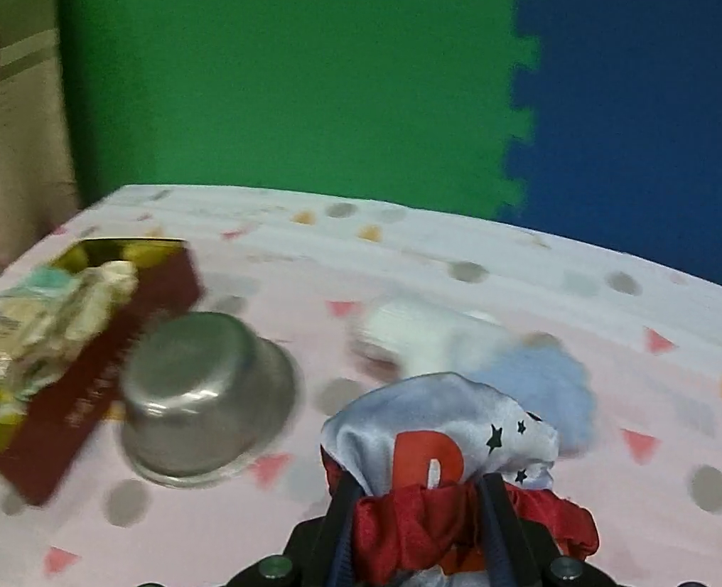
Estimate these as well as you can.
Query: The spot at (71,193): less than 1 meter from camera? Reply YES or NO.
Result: YES.
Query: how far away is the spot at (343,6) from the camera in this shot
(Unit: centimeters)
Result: 38.9 centimeters.
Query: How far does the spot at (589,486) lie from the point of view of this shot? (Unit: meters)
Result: 0.190 meters.
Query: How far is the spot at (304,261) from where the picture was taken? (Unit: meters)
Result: 0.392 meters.
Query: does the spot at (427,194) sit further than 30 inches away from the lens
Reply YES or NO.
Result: NO.
